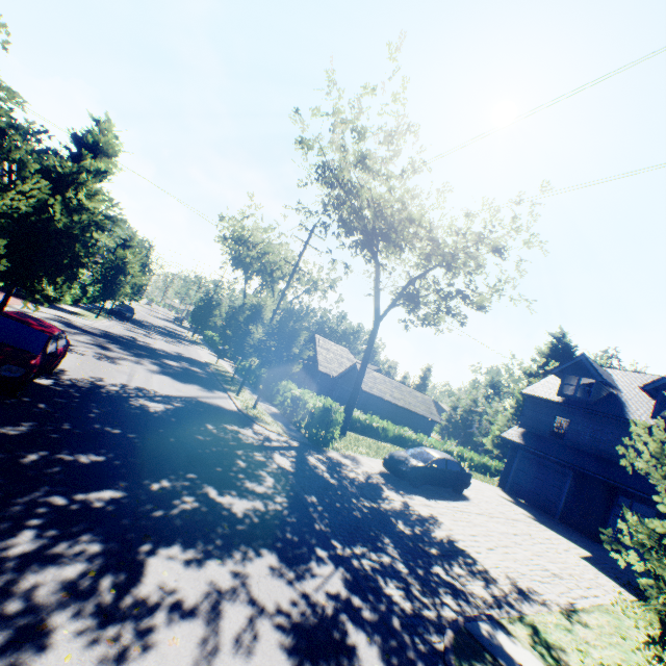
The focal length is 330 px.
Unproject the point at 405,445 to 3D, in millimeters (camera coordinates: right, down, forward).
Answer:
(6570, 10257, 30250)

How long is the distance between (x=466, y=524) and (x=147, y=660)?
12415 mm

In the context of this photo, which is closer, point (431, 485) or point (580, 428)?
point (431, 485)

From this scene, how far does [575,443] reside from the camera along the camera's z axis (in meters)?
20.7

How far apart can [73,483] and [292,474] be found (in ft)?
21.7

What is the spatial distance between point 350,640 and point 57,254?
45.8 feet

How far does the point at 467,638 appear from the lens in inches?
251

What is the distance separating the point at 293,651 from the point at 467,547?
8.56 meters

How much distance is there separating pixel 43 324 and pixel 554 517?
2678 centimetres

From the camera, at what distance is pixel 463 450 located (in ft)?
113

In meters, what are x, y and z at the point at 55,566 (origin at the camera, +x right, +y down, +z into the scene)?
(-3.60, 3.03, 4.32)

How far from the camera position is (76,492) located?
5891 mm

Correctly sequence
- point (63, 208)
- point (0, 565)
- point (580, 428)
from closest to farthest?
point (0, 565) < point (63, 208) < point (580, 428)

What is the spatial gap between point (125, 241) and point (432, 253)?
1991 inches

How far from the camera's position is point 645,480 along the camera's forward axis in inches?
674

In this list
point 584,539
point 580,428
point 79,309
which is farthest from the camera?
point 79,309

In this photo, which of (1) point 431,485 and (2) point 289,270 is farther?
(2) point 289,270

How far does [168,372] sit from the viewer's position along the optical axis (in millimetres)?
19469

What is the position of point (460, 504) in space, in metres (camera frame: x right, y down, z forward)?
(5.85, 7.86, 15.28)

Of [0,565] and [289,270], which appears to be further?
[289,270]

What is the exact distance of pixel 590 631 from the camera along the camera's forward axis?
28.2ft

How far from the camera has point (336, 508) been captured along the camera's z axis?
394 inches

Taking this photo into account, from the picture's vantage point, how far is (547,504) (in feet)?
67.7
